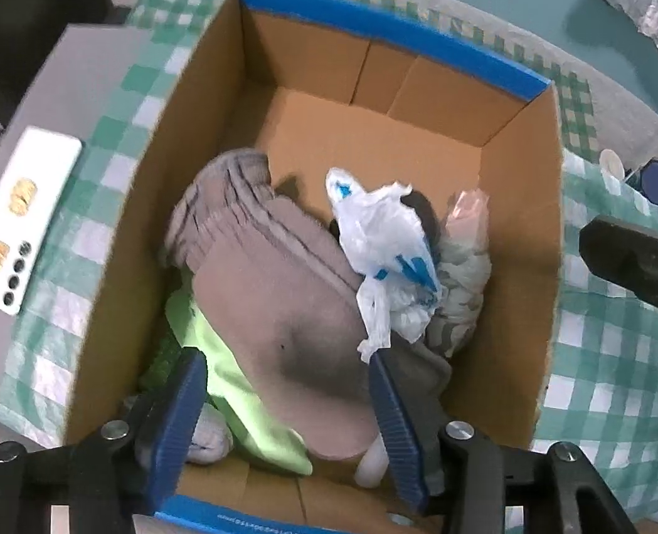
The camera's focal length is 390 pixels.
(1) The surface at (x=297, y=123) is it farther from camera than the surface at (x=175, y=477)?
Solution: yes
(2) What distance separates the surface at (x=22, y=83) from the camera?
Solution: 25.4 inches
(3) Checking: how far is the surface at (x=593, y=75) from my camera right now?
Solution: 30.2 inches
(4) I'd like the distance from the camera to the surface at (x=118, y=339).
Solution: 7.4 inches
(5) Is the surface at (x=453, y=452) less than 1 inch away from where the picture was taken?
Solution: no
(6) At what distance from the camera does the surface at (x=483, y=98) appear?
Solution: 9.9 inches
